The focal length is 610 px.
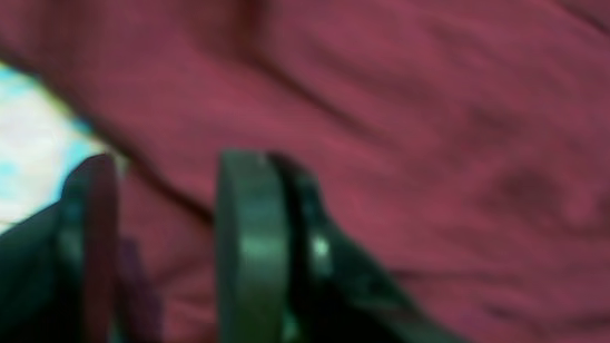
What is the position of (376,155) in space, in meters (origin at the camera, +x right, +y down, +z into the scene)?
(0.024, -0.005, 0.222)

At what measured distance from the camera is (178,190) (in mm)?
198

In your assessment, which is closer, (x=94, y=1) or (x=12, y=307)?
(x=12, y=307)

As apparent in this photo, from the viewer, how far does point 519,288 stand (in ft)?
0.744

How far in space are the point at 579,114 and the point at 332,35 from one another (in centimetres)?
9.7

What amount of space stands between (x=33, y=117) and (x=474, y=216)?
15.6 cm

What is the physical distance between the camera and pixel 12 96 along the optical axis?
0.623 ft

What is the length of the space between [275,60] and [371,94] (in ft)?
0.119

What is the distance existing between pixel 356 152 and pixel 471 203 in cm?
4.5

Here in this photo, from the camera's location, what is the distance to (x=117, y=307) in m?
0.185

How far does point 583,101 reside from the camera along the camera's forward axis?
9.80 inches

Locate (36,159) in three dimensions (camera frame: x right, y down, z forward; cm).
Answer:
(-8.8, -0.4, 18.8)

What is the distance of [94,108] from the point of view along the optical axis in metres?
0.195

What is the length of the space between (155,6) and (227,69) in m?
0.033

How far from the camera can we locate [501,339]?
21.9cm

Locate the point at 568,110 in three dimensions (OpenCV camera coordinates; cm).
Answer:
(9.3, -2.1, 24.6)

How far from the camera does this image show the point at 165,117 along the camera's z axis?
0.201 meters

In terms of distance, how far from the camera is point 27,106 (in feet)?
0.626

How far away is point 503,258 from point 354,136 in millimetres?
68

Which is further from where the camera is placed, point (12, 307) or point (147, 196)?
point (147, 196)
